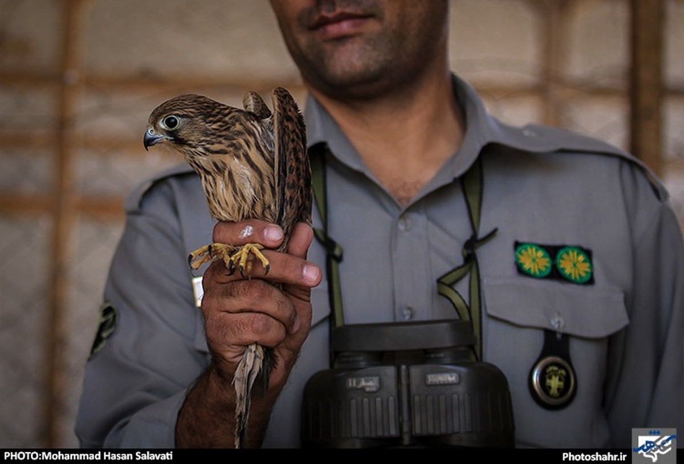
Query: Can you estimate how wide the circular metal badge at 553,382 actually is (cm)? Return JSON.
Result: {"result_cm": 4.8}
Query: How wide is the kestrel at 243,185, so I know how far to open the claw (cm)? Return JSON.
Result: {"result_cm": 12.2}
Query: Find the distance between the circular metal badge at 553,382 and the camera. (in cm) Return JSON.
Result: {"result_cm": 142.3}
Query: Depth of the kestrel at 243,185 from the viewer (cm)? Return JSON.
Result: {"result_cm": 103.4}
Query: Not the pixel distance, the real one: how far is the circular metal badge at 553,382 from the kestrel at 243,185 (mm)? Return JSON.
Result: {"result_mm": 520}
